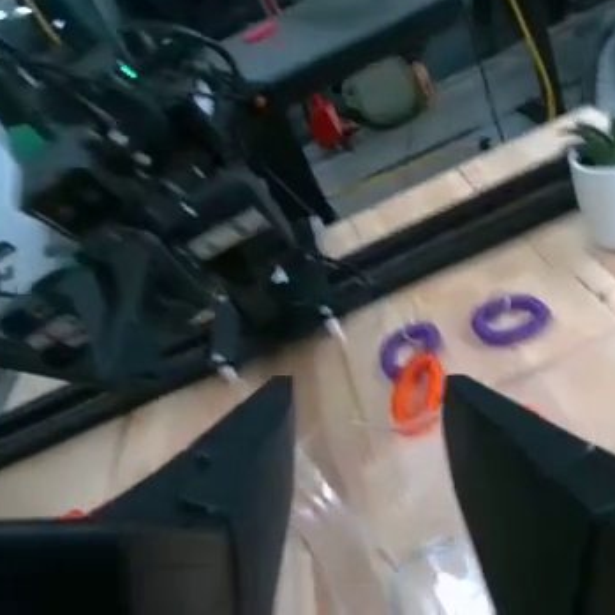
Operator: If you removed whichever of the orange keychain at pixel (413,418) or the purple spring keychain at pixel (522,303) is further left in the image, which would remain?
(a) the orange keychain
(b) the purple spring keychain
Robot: b
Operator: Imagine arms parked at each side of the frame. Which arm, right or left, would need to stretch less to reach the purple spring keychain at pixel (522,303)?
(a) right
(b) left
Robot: a
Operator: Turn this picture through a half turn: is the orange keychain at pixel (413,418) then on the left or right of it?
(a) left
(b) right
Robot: a
